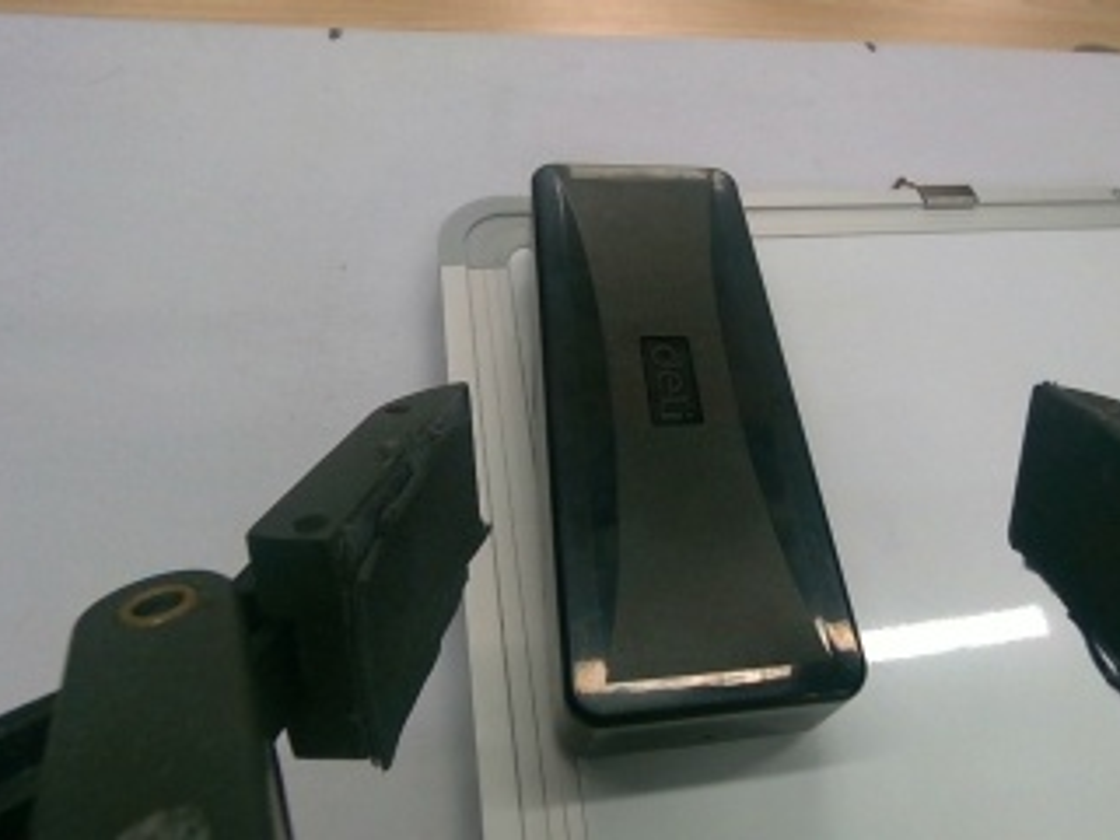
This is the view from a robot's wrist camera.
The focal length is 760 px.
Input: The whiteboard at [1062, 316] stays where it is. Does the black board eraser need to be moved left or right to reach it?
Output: Right
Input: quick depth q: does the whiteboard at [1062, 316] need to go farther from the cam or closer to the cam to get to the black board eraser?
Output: Closer
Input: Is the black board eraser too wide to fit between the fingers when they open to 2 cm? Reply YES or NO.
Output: YES
